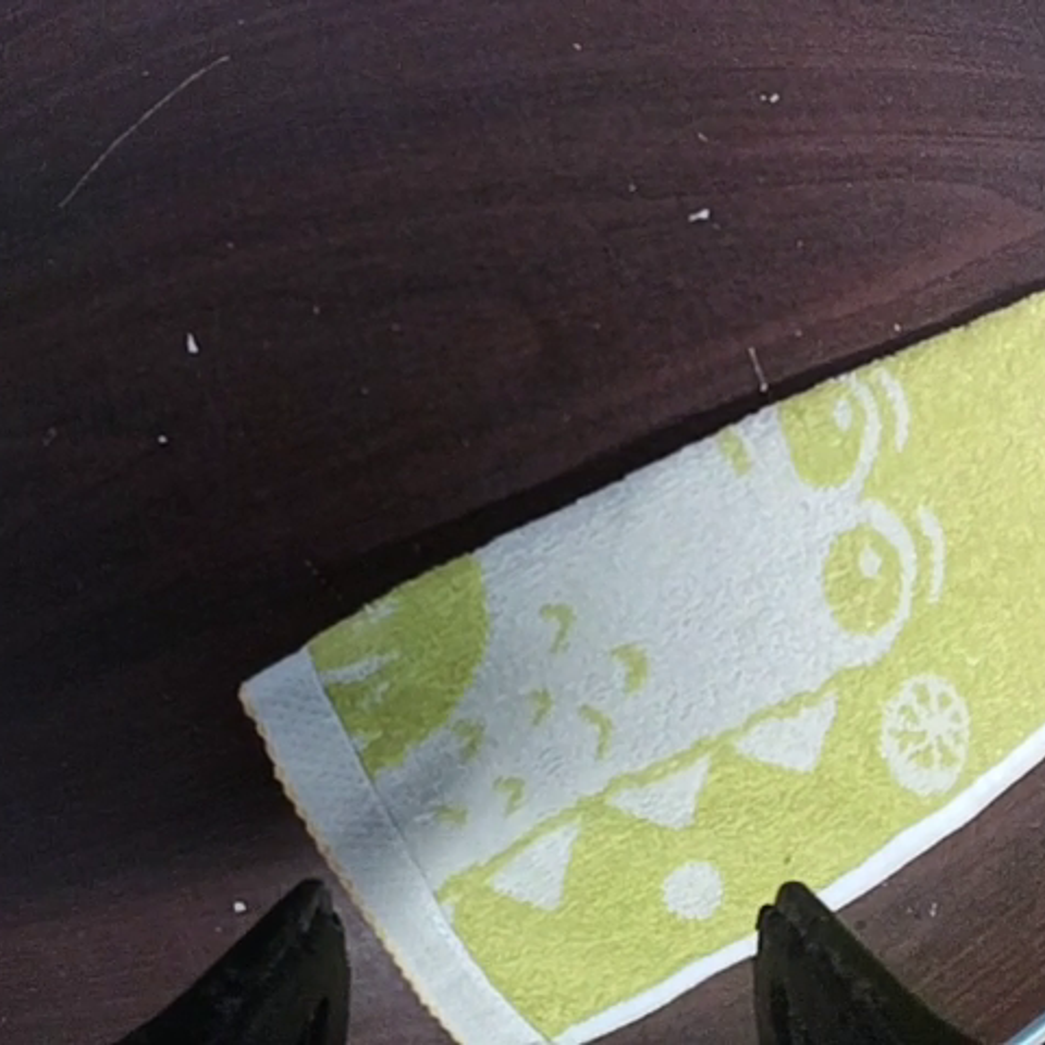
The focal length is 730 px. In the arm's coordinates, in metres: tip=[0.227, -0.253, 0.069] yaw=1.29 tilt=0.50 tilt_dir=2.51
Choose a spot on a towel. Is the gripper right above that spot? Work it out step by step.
Towel: at (769, 662)
Where the gripper would land: (503, 810)
Error right in the picture ~ 0.059 m
Error up in the picture ~ 0.029 m
Picture right, in the arm's axes = (cos(yaw), sin(yaw)) = (cos(1.29), sin(1.29)) = (0.277, 0.961)
Picture up, in the arm's axes = (-sin(yaw), cos(yaw)) = (-0.961, 0.277)
Move = error right * picture right + error up * picture up = 0.059 * (0.277, 0.961) + 0.029 * (-0.961, 0.277) = (-0.012, 0.065) m
Goal = tip + move = (0.227, -0.253) + (-0.012, 0.065) = (0.215, -0.188) m
Distance to move = sqrt((-0.012)**2 + 0.065**2) = 0.066 m
Lined up (within 0.02 m)? 0.066 >= 0.02, so no
